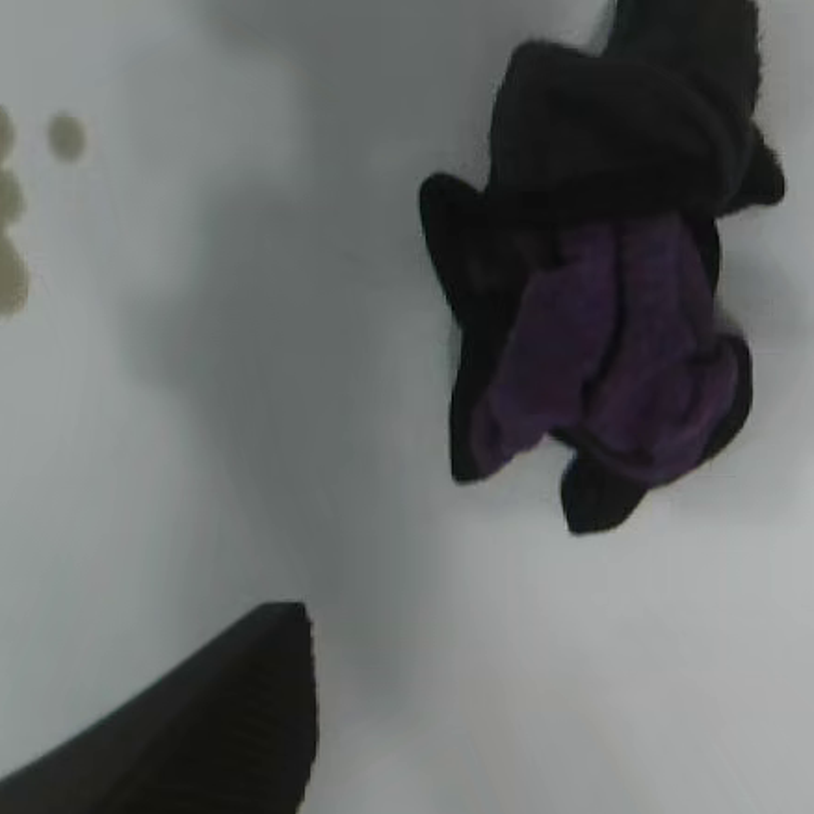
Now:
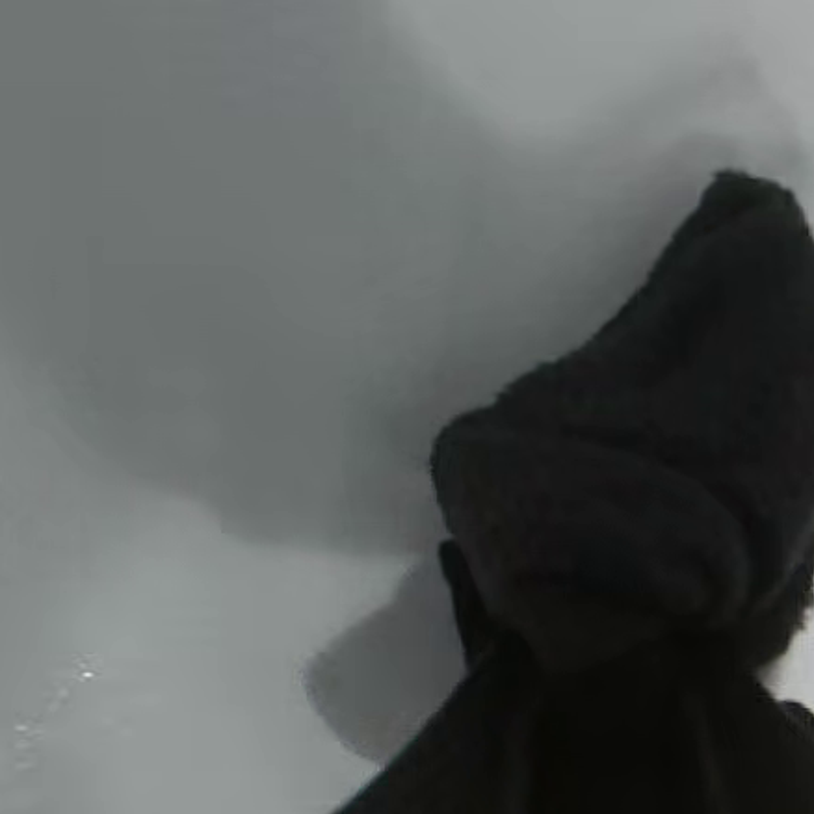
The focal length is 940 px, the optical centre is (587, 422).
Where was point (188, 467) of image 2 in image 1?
[200, 193]
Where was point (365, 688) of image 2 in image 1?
[329, 344]
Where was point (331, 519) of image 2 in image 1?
[289, 210]
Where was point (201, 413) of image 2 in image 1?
[203, 150]
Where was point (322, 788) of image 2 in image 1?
[313, 439]
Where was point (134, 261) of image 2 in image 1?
[156, 52]
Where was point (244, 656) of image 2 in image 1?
[250, 336]
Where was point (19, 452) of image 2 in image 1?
[103, 208]
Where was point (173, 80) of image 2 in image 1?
out of view
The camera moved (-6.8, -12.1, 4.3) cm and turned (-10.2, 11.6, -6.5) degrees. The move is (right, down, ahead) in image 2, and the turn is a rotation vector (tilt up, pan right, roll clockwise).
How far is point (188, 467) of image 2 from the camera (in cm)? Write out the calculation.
In image 1: (200, 193)
Lens distortion: small
Corrected for the turn = (200, 193) rotated by (10.2, -11.6, 6.5) degrees = (-40, -98)
Parallax in y = -98 − 467 = -565 px
Pixels from centre = -98 − 422 = -520 px
Depth = (focal length × move down − pixels from centre × move ahead) ÷ parallax = (940 × (-12.1) − (-520) × 4.3) ÷ (-565) = (-11374 − (-2236)) ÷ (-565) = -9138 ÷ (-565) = 16.2 cm
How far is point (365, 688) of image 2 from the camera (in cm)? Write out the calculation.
In image 1: (329, 344)
Lens distortion: small
Corrected for the turn = (329, 344) rotated by (10.2, -11.6, 6.5) degrees = (117, 113)
Parallax in y = 113 − 688 = -575 px
Pixels from centre = 113 − 422 = -309 px
Depth = (focal length × move down − pixels from centre × move ahead) ÷ parallax = (940 × (-12.1) − (-309) × 4.3) ÷ (-575) = (-11374 − (-1328.7)) ÷ (-575) = -10045.3 ÷ (-575) = 17.5 cm
